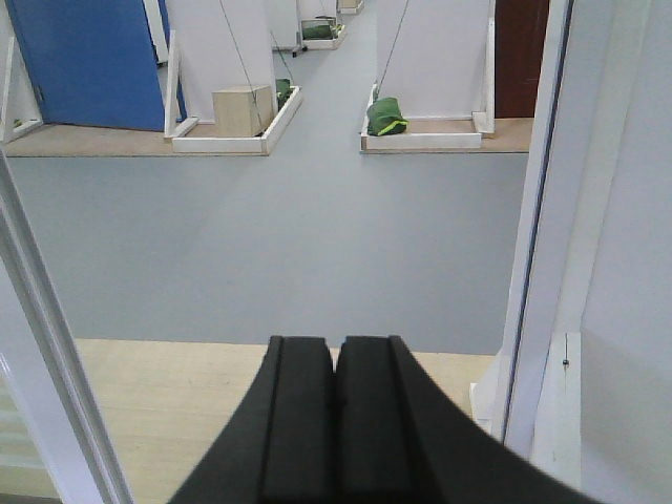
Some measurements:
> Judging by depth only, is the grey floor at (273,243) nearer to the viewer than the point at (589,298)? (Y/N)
N
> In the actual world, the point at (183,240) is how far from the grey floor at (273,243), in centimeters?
about 36.5 cm
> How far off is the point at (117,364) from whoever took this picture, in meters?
about 1.439 m
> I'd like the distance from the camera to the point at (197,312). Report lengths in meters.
about 1.638 m
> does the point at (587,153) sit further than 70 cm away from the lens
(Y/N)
N
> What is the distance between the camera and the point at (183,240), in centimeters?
about 205.6 cm
